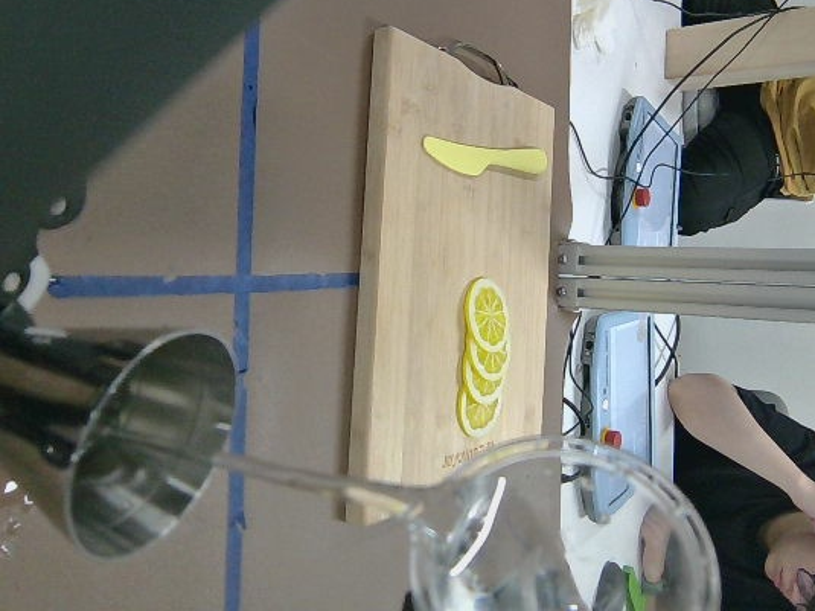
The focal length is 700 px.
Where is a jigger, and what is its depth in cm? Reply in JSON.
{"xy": [160, 396], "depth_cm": 16.2}
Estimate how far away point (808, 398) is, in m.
2.343
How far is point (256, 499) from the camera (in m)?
0.402
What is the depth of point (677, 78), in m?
1.300
